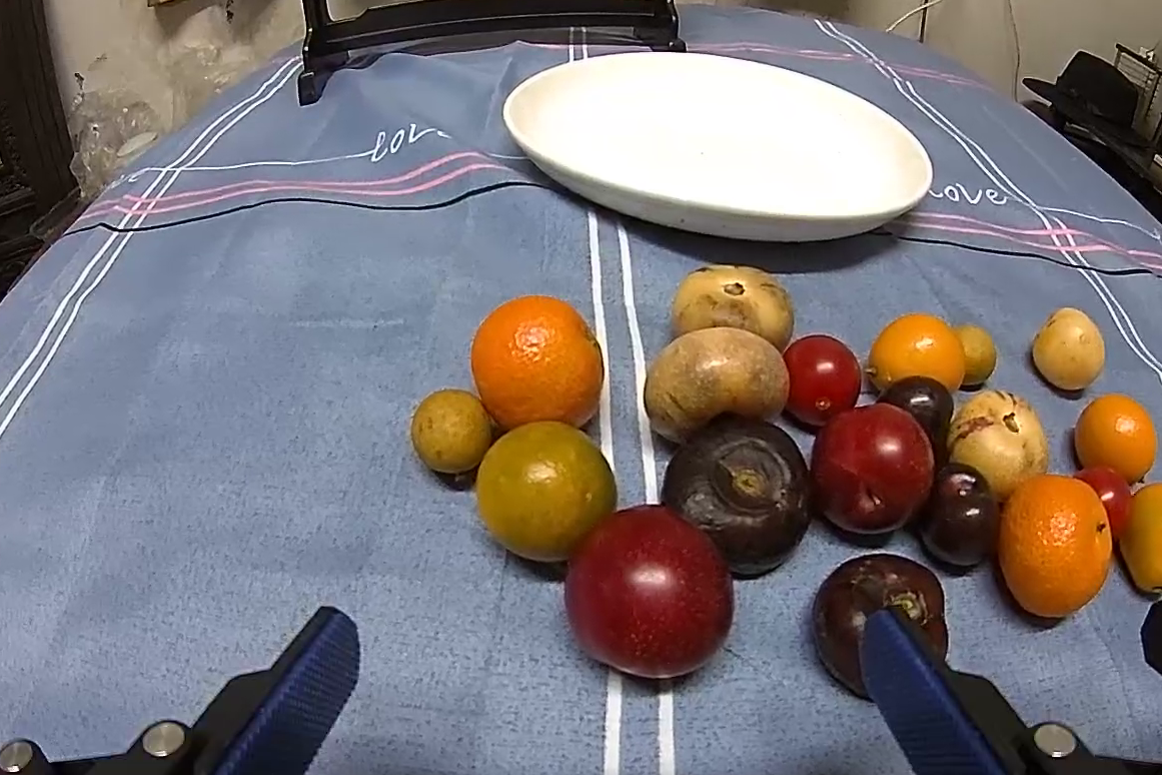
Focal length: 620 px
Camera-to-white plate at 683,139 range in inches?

Roughly 14in

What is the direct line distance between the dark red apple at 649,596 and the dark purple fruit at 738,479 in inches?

Roughly 2in

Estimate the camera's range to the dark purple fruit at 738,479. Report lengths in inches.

Roughly 7in

